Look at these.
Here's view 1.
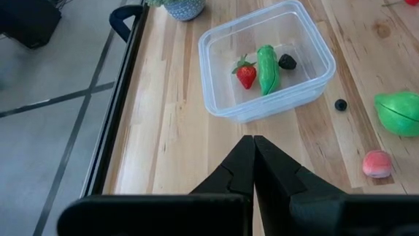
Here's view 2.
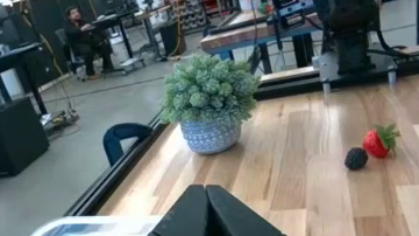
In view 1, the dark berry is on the right.
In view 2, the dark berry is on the right.
